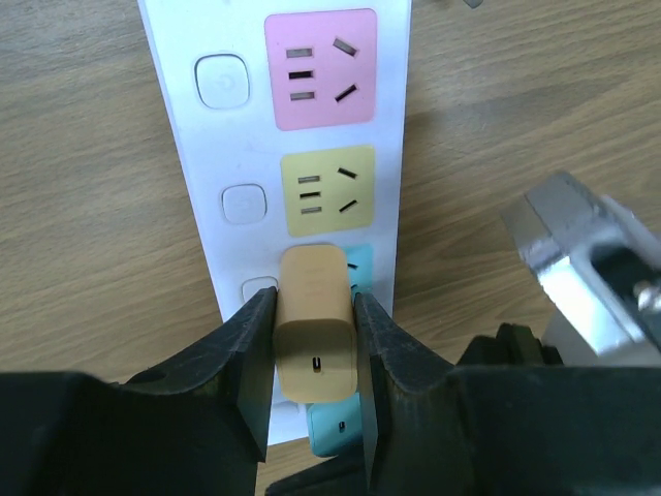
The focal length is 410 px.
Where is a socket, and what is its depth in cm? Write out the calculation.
Position in the image: (328, 183)
Opposite edges: (285, 196), (373, 186)
Size in the image = sqrt((373 - 285)^2 + (196 - 186)^2) = 89 px
Actual size: about 3.2 cm
Distance = focal length * actual size / size in the image = 410 * 3.2 / 89 = 14.7 cm
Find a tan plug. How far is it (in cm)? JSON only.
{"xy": [315, 330], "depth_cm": 13.0}
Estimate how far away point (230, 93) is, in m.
0.120
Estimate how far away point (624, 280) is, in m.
0.092
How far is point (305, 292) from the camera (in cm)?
13.7
